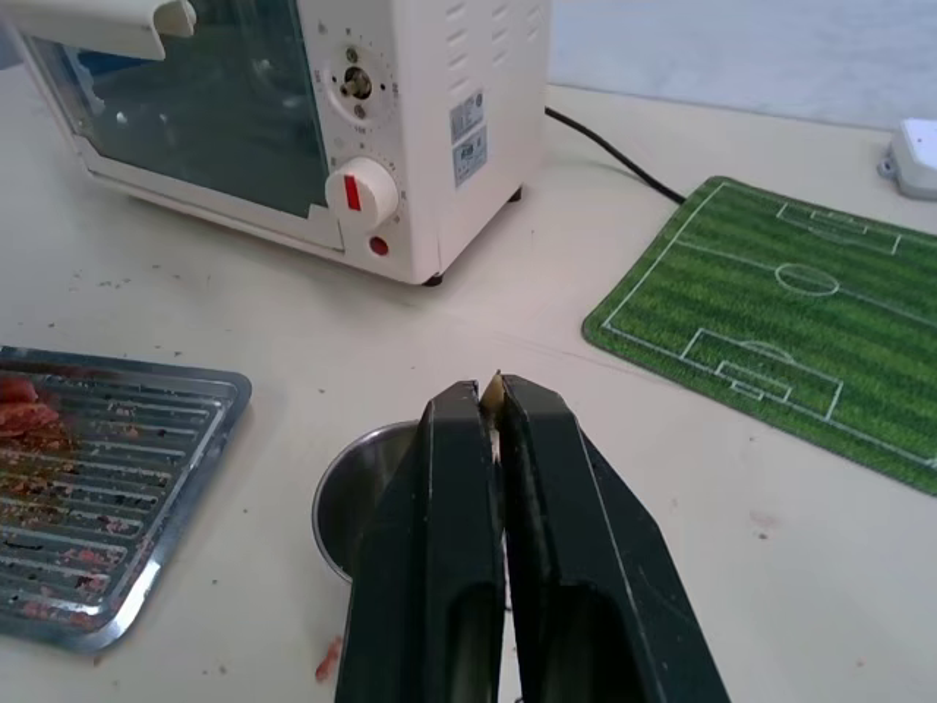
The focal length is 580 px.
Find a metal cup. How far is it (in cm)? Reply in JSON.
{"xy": [353, 484], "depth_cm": 18.8}
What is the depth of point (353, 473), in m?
0.189
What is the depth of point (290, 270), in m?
0.402
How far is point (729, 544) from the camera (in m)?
0.256
